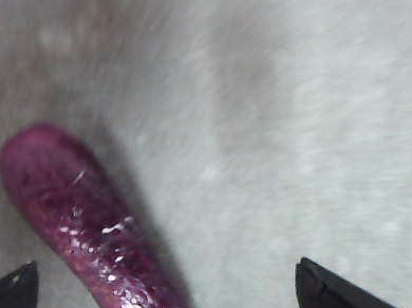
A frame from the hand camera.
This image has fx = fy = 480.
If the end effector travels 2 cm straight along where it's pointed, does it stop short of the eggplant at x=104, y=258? Yes
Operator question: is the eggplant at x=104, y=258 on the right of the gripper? No
